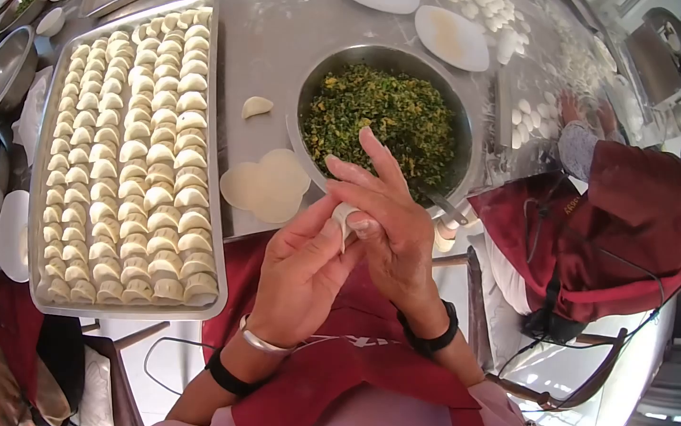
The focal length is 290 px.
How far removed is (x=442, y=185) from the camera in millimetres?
424

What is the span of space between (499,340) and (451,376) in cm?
47.2

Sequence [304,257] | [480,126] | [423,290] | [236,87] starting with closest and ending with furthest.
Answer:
[304,257] < [423,290] < [236,87] < [480,126]

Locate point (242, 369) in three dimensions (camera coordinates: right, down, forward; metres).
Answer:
(-0.086, 0.147, 0.231)

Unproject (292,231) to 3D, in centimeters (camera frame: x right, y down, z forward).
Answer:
(-4.1, 1.6, 24.6)

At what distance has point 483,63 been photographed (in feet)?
1.749

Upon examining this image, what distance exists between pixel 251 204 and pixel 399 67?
33.3cm

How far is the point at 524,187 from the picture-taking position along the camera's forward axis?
2.096 feet

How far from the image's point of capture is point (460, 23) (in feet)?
1.761

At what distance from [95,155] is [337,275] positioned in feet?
1.458

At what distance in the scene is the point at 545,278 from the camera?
0.492 meters

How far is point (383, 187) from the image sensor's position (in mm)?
237

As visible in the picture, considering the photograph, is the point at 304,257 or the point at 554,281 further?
the point at 554,281

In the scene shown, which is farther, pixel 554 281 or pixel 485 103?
pixel 485 103

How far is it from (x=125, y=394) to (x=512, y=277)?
38.77 inches

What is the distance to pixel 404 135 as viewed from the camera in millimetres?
431

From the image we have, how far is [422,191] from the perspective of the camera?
417mm

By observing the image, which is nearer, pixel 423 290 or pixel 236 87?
pixel 423 290

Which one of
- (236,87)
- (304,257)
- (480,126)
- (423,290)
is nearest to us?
(304,257)

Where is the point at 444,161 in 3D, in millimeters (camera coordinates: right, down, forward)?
(167, -79, 437)

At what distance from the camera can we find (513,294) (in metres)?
0.571

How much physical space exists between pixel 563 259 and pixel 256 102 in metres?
0.620

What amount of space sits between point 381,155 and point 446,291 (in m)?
1.101
